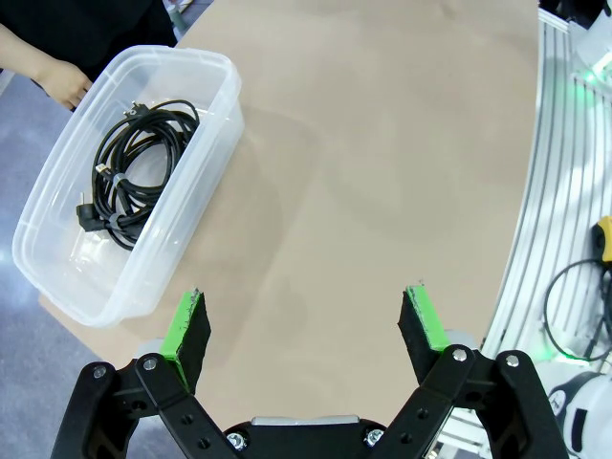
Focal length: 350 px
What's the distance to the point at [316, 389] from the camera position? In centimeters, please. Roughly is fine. Around 36 cm
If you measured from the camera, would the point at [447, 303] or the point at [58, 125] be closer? The point at [447, 303]
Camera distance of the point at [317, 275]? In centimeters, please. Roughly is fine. Around 40 cm
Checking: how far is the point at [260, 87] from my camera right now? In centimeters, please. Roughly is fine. Around 47 cm
